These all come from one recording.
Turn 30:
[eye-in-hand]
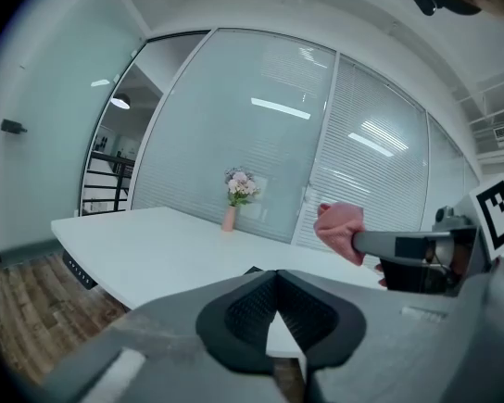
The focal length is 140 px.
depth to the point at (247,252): 0.501 meters.
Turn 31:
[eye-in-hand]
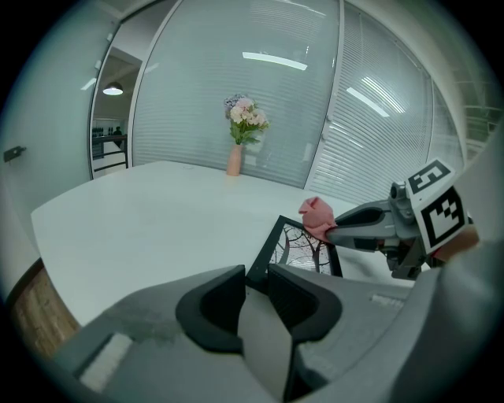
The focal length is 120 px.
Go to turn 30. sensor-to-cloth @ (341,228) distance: 0.144 meters.
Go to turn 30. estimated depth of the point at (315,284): 0.075 meters.
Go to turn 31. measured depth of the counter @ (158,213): 0.165 meters.
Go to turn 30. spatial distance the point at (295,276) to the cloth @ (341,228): 0.094 meters.
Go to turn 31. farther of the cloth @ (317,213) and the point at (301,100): The point at (301,100).
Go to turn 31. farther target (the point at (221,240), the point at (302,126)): The point at (302,126).
